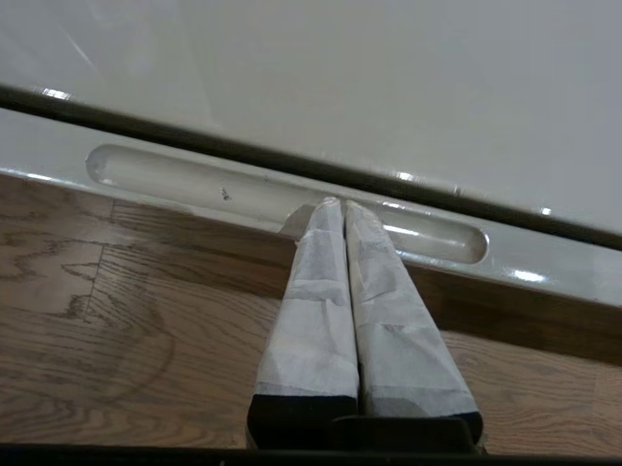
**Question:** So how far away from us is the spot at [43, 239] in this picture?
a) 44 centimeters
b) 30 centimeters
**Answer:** b)

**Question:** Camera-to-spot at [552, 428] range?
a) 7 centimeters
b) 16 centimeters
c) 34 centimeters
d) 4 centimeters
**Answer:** c)

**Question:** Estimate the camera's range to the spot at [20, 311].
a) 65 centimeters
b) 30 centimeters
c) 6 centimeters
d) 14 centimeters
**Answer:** b)

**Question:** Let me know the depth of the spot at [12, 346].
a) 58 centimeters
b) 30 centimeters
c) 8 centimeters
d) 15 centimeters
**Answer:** b)

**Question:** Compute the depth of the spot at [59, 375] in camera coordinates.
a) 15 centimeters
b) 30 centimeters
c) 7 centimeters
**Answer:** b)

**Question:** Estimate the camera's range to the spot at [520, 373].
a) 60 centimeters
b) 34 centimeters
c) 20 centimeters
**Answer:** b)

